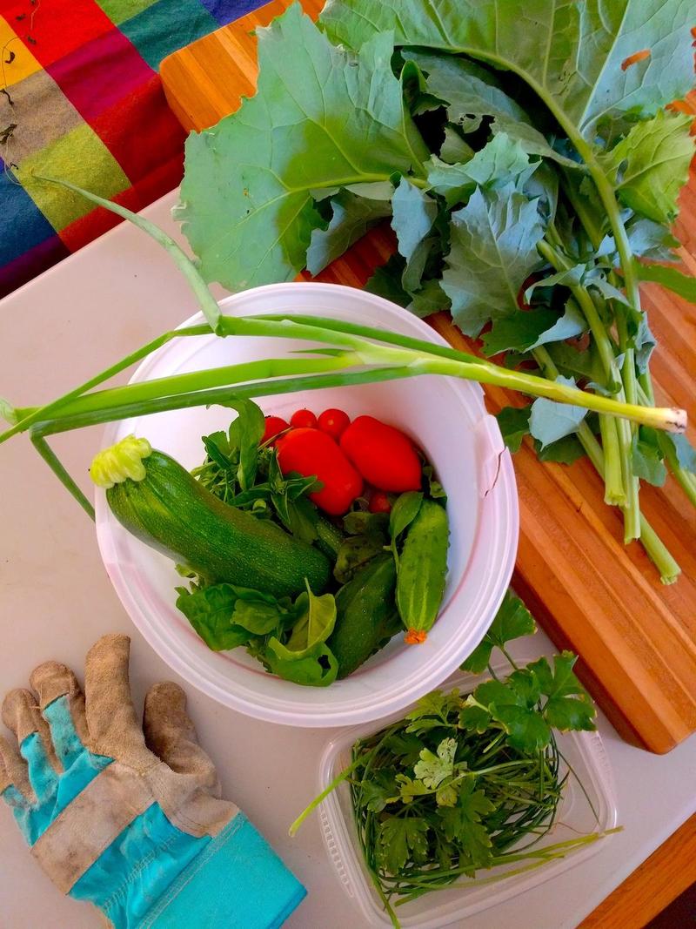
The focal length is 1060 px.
is the zucchini @ 202,524 thinner than 2 centimeters across
Return a boolean.
false
Which is larger when measured along its greatest length, the zucchini @ 202,524 or the red tomato @ 321,466? Use a full sentence.
Between the zucchini @ 202,524 and the red tomato @ 321,466, the one that would be longer end to end is the zucchini.
